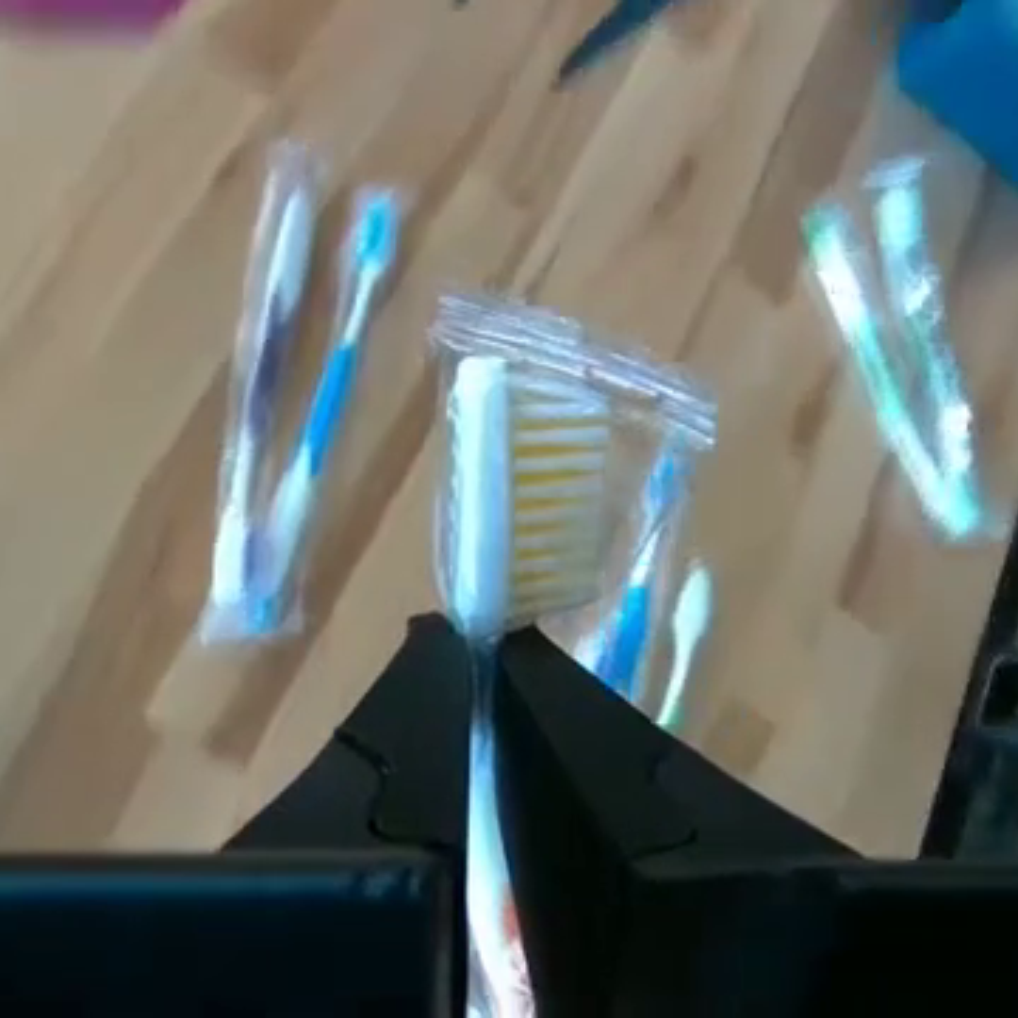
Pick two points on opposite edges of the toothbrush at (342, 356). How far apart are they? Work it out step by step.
Actual size ≈ 19.4 cm
Opposite edges: (269, 621), (388, 190)
Size in the image = √((388 - 269)² + (621 - 190)²) = 447 px
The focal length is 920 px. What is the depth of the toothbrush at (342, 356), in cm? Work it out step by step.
Depth = focal length × actual size / size in the image = 920 × 19.4 / 447 = 39.9 cm
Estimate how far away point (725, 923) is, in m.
0.044
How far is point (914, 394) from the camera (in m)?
0.485
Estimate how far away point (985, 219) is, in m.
0.536
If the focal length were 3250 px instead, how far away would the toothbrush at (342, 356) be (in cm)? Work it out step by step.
Depth = focal length × actual size / size in the image = 3250 × 19.4 / 447 = 141.1 cm
